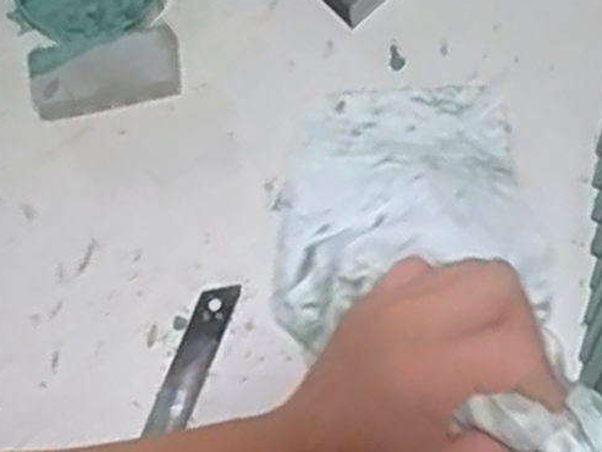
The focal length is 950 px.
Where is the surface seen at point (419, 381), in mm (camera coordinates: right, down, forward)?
(42, 55, 343)

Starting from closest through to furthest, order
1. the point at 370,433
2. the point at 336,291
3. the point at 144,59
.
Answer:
1. the point at 370,433
2. the point at 336,291
3. the point at 144,59

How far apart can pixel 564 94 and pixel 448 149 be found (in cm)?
6.7

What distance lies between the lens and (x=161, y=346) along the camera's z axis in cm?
44.9

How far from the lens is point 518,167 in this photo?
448mm

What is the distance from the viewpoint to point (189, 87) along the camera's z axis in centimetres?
47.9

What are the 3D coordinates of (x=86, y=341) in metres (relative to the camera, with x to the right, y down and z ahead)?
(-0.098, 0.052, 0.458)

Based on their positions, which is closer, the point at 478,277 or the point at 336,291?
the point at 478,277

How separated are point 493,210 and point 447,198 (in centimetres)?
2.2

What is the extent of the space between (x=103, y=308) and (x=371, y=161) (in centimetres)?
14.3

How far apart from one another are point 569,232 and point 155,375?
0.199 meters

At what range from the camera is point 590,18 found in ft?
1.527

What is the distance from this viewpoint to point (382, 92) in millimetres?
462

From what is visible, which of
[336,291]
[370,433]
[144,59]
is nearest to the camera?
[370,433]

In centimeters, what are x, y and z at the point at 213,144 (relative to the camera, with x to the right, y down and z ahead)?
(-4.3, -4.0, 47.1)

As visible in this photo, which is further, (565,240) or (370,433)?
(565,240)

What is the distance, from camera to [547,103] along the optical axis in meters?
0.457

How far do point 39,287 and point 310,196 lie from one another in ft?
0.445

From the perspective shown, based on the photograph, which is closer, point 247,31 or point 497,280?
point 497,280

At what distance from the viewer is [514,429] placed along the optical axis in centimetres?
33.7

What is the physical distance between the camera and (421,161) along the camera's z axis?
436 millimetres

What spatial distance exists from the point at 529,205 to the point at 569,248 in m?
0.027

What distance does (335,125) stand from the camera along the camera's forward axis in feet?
1.492
